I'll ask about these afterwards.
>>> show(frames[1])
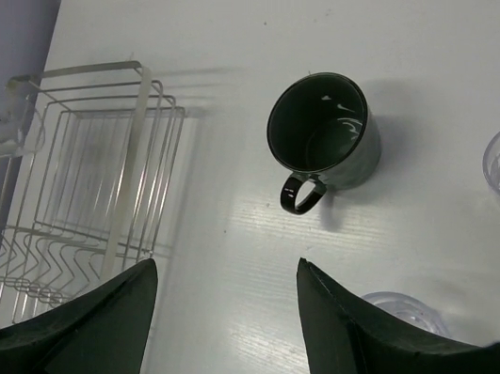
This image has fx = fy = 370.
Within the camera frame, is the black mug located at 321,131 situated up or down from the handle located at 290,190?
up
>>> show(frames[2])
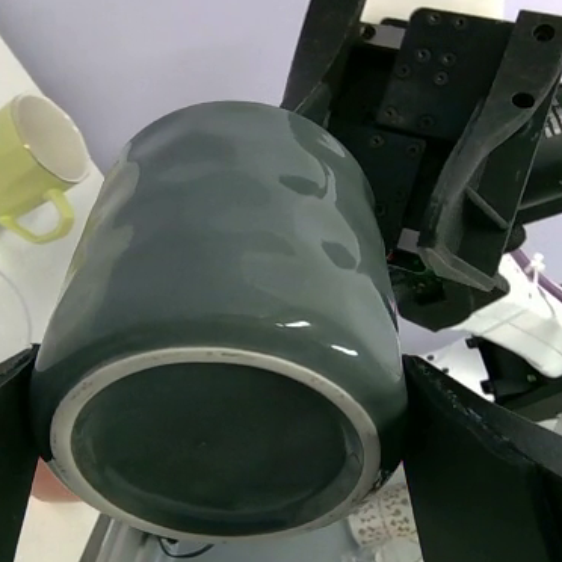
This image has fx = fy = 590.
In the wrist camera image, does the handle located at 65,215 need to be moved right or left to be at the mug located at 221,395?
right
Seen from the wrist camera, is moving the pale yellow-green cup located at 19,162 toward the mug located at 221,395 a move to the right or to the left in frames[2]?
right
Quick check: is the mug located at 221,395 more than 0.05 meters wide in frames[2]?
yes
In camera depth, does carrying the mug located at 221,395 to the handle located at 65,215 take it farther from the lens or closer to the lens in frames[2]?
farther
